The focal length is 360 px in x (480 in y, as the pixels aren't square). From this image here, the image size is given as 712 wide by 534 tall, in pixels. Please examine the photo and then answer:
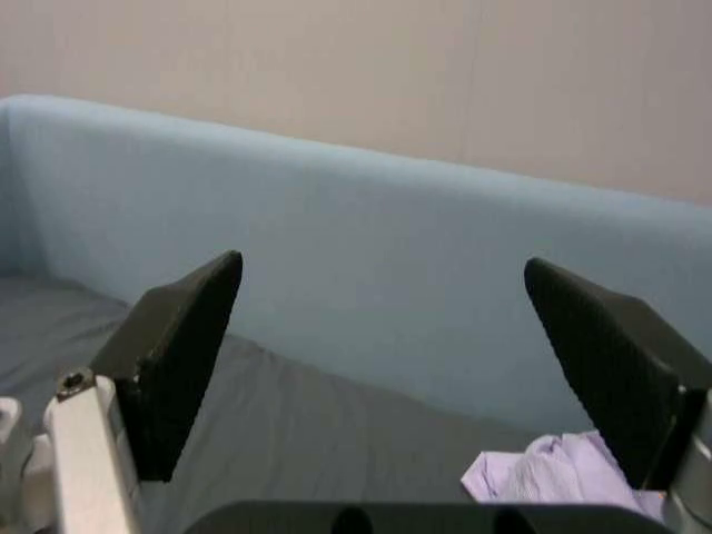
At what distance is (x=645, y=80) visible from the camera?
0.696 metres

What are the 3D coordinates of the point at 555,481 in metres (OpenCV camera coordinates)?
(0.233, 0.182, 0.414)

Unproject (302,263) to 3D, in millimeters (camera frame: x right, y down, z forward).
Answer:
(-118, -13, 831)

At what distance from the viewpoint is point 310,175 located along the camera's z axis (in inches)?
31.02

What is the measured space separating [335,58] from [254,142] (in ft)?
0.790

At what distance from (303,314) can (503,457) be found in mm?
481

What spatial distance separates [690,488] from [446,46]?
81.5 centimetres

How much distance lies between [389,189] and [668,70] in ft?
1.807

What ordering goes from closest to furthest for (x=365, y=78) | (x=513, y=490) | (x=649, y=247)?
(x=513, y=490), (x=649, y=247), (x=365, y=78)

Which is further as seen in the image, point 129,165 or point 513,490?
point 129,165

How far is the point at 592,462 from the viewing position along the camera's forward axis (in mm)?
409

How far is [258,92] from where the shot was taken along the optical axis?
2.990ft

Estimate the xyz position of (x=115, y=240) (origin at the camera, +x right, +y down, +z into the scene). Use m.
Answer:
(-0.649, -0.062, 0.977)

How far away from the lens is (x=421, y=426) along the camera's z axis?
0.673 meters

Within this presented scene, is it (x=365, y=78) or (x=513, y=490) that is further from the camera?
(x=365, y=78)

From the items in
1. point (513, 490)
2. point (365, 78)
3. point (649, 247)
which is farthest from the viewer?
point (365, 78)

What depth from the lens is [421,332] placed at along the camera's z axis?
78.2 centimetres

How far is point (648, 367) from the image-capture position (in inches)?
3.16

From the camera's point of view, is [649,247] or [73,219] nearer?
[649,247]

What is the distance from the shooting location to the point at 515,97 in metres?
0.763

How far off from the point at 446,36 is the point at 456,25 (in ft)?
0.082

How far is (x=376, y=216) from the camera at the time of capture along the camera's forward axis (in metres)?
0.765

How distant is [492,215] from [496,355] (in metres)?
0.218
